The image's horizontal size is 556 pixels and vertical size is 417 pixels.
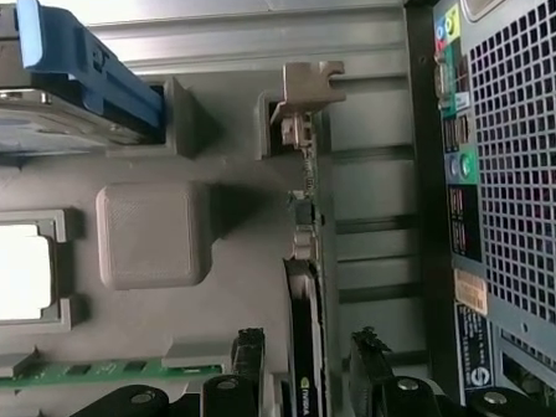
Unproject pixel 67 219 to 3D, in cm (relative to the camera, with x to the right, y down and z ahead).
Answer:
(-11.0, 0.5, 25.8)

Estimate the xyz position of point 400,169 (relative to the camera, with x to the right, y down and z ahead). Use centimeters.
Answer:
(6.9, -2.2, 27.5)

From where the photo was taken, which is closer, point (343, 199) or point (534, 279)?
point (534, 279)

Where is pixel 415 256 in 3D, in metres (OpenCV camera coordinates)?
(0.078, 0.027, 0.278)

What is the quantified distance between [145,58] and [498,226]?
0.202 m

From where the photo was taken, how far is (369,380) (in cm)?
11.4

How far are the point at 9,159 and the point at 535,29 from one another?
0.245 m

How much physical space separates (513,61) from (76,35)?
151 millimetres

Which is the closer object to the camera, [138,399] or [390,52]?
[138,399]

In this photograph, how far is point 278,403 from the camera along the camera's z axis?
24.7 centimetres

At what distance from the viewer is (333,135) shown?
0.901ft

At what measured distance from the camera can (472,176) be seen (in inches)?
8.86

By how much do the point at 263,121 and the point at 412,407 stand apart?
162mm

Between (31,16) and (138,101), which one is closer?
(31,16)

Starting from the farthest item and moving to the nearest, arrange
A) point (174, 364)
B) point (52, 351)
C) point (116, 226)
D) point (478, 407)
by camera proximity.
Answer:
point (52, 351) → point (174, 364) → point (116, 226) → point (478, 407)

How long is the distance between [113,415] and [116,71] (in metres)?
0.111

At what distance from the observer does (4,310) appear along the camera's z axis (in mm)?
255

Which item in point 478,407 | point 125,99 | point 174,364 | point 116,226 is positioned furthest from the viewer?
point 174,364

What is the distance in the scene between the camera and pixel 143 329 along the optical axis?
0.893 feet

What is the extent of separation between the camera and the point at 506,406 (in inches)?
3.74

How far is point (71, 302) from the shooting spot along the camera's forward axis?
0.261 meters

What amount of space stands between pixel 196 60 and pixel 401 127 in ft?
0.397

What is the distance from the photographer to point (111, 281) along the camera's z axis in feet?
0.432
